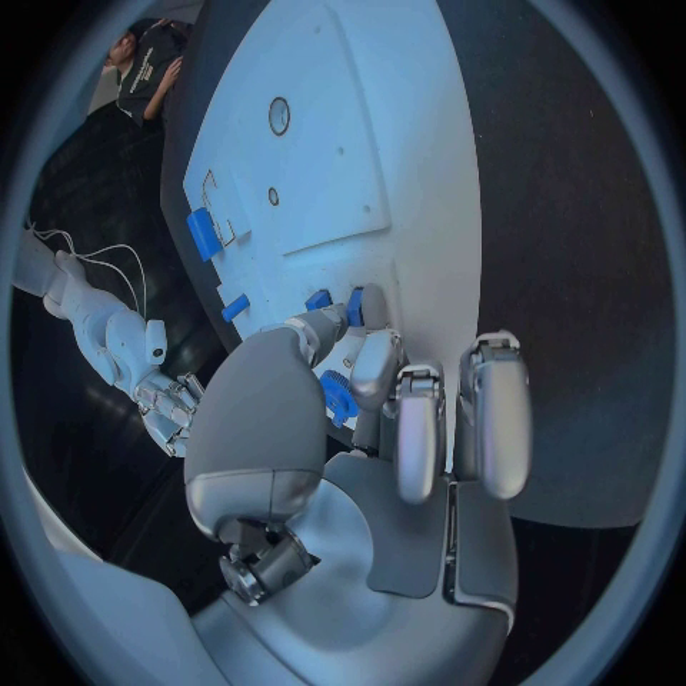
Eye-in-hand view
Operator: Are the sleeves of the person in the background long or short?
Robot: Short
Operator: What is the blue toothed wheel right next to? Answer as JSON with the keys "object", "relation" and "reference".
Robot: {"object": "blue toothed wheel", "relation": "next to", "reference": "robot hand"}
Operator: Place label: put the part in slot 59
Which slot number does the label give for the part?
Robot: Slot 59
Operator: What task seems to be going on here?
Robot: Handling small parts on a board
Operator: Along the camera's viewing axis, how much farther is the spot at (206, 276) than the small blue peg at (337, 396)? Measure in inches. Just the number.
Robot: 5.3
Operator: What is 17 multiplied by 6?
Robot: 102
